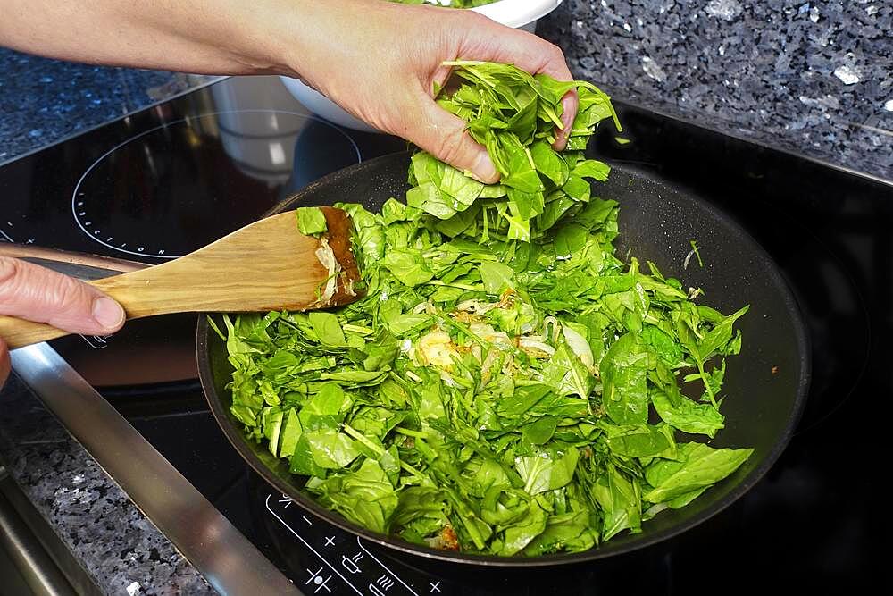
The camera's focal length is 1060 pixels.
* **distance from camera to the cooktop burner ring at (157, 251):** 59 cm.
